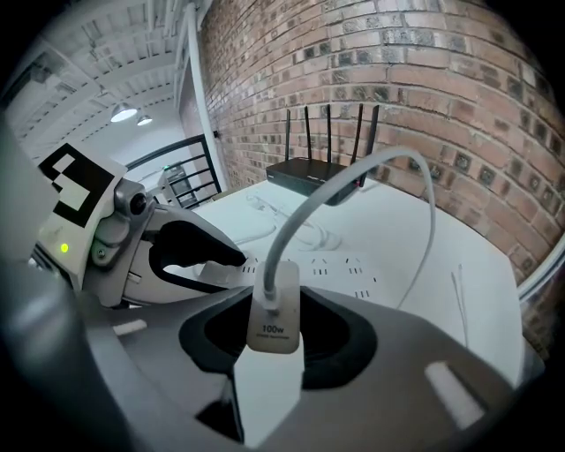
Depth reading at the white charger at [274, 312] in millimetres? roughly 86 millimetres
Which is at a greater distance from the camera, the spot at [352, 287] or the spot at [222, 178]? the spot at [222, 178]
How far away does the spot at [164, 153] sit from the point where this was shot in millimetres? roughly 1020 millimetres
